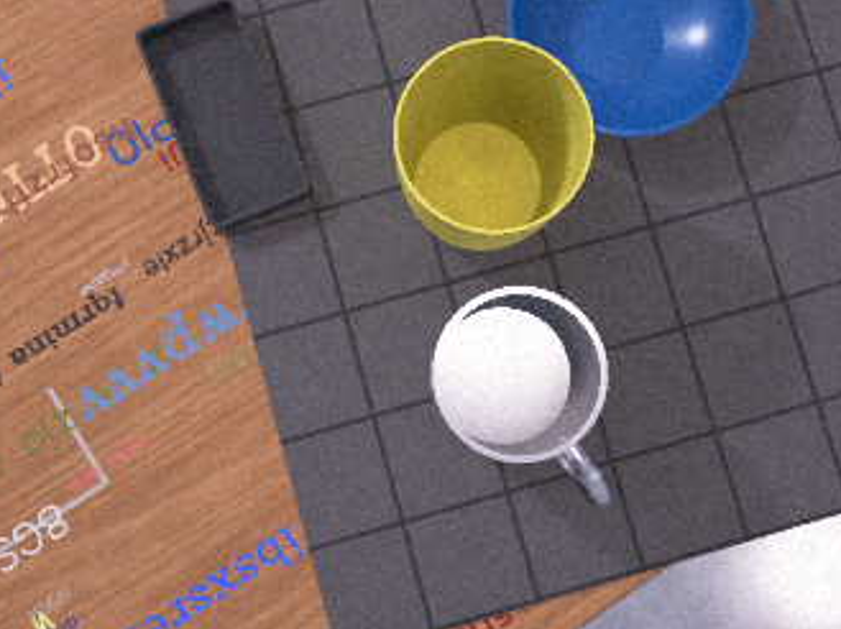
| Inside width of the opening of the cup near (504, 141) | 3.2 inches |
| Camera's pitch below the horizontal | 86° |
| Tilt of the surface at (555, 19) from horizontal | 27° |
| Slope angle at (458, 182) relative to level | 0° |
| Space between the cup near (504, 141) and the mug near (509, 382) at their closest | 0.8 inches |
